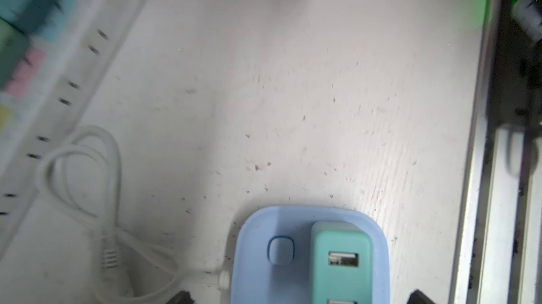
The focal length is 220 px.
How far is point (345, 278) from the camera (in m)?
0.092
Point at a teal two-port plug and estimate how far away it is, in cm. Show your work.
Pixel: (341, 278)
Edge pixels: (311, 278), (373, 280)
Span in pixels = √((373 - 311)² + (280 - 278)²) = 62 px
True span ≈ 2.6 cm
Depth = focal length · true span / span in pixels = 220 · 2.6 / 62 = 9.2 cm
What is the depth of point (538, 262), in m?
0.167
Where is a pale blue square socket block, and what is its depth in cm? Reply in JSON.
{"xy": [257, 296], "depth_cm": 13.5}
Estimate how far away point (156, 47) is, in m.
0.185
